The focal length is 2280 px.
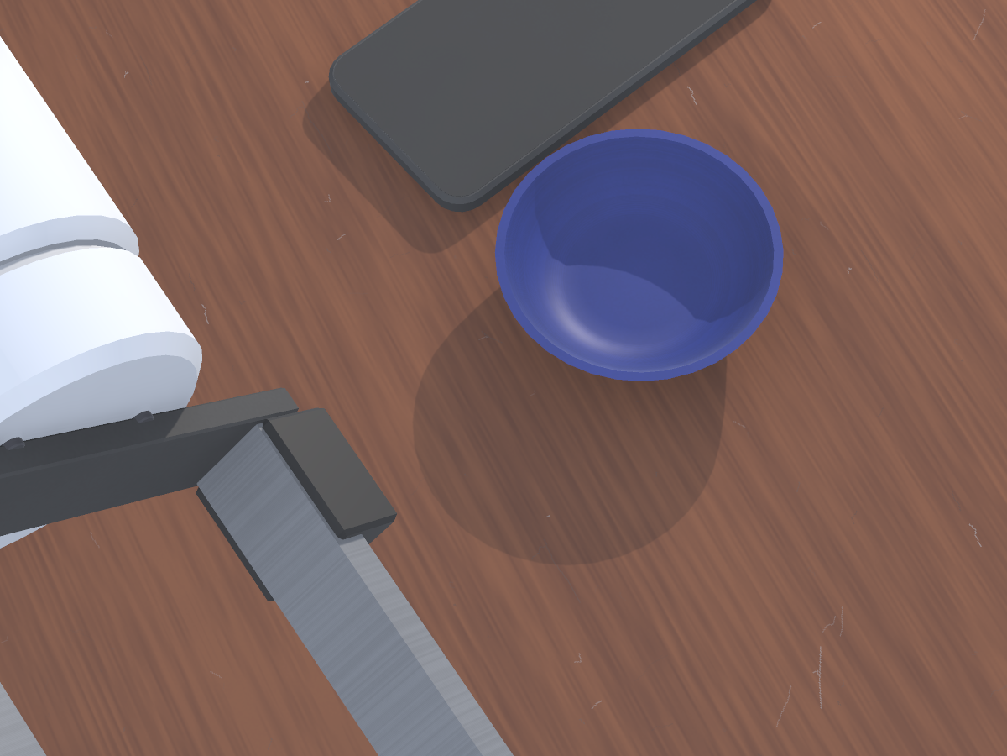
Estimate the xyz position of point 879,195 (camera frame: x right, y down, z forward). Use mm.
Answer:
(124, -60, 754)

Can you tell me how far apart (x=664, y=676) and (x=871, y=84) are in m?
0.223

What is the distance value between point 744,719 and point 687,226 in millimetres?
166

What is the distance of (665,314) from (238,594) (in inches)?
6.38

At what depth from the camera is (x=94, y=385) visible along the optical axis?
0.385 m

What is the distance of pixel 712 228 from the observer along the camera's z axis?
2.434 ft

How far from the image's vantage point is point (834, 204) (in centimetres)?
75.3

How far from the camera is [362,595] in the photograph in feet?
1.411

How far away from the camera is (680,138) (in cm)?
73.9

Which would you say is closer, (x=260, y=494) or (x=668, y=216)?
(x=260, y=494)

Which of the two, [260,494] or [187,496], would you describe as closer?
[260,494]

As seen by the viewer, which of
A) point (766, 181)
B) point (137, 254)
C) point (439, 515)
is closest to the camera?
point (137, 254)

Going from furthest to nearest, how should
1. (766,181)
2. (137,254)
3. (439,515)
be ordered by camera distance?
(766,181), (439,515), (137,254)

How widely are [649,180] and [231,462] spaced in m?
0.331

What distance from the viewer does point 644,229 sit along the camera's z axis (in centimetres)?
74.6

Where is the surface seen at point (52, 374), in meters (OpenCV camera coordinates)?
(-0.074, -0.001, 0.374)

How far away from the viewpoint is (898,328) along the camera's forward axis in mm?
732

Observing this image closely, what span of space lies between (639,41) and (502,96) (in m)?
0.051

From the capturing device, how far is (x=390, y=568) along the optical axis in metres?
0.700

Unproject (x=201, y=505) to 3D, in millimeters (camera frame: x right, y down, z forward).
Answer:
(-94, 40, 711)

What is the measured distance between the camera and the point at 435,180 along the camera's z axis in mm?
751

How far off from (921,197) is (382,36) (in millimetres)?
190
